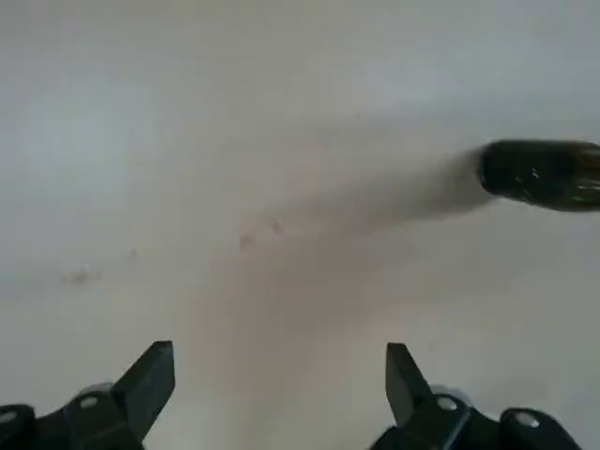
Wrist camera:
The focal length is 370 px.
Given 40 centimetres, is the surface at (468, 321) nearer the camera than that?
no
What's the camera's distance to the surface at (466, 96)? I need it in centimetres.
51.2 centimetres.
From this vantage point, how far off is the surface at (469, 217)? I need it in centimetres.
56.2 centimetres from the camera.
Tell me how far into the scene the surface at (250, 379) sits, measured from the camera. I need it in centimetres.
Approximately 56.4 centimetres.
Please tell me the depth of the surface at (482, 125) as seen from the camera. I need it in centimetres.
About 52.7 centimetres from the camera.
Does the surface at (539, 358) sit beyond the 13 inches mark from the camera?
yes
